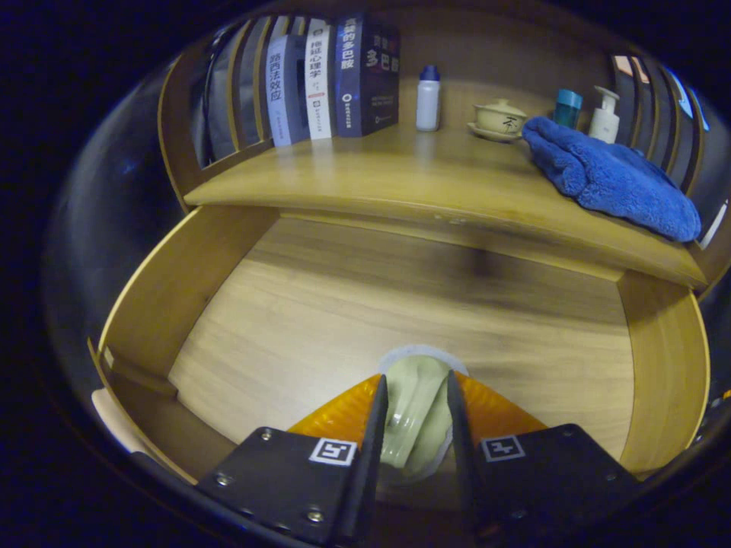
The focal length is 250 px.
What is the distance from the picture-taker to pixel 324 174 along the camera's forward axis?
7.39 inches

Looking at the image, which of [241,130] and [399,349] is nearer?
[399,349]

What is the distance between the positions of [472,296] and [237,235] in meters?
0.286

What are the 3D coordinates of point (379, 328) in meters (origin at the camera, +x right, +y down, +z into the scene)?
(0.011, 0.054, 0.210)

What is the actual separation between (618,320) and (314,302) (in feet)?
1.102

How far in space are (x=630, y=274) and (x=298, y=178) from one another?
1.232ft

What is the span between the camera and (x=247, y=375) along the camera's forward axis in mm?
193

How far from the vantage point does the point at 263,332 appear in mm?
224

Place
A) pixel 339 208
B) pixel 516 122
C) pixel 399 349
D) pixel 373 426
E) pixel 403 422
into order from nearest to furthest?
pixel 373 426 → pixel 403 422 → pixel 339 208 → pixel 399 349 → pixel 516 122

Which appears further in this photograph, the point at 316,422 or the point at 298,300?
the point at 298,300

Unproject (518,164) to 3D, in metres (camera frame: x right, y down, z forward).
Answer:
(0.141, -0.127, 0.188)

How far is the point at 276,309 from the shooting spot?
0.790 ft

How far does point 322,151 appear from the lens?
0.245 meters

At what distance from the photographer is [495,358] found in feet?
0.565

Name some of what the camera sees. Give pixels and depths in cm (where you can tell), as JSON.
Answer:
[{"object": "teal bottle", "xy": [568, 107]}, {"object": "countertop", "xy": [382, 186], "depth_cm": 15.7}, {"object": "pump bottle", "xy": [604, 114]}, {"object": "blue towel", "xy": [607, 179], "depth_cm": 9.6}, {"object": "saucer", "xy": [498, 135], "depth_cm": 25.0}, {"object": "white bottle", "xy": [427, 100], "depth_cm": 26.1}]

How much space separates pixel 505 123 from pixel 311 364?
38.7 centimetres

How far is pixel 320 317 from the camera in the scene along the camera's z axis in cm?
22.8

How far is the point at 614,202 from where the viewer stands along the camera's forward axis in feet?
0.335
